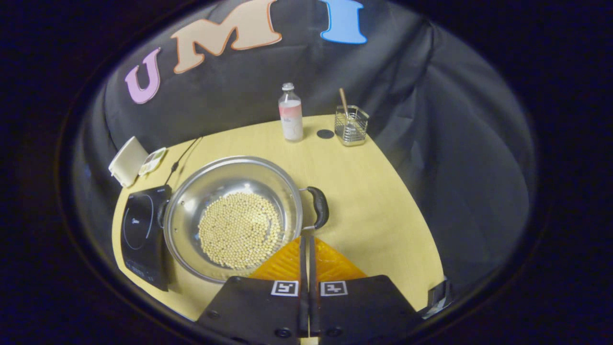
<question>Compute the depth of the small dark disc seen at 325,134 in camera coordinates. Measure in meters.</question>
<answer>0.492 m</answer>
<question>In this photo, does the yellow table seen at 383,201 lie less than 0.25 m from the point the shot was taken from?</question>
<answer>No</answer>
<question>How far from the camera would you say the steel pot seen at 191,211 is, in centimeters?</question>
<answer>27.2 cm</answer>
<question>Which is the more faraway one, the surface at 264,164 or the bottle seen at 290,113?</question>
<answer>The bottle seen at 290,113</answer>
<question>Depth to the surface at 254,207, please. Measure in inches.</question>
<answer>12.5 in</answer>
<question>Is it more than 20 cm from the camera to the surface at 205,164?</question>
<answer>Yes</answer>
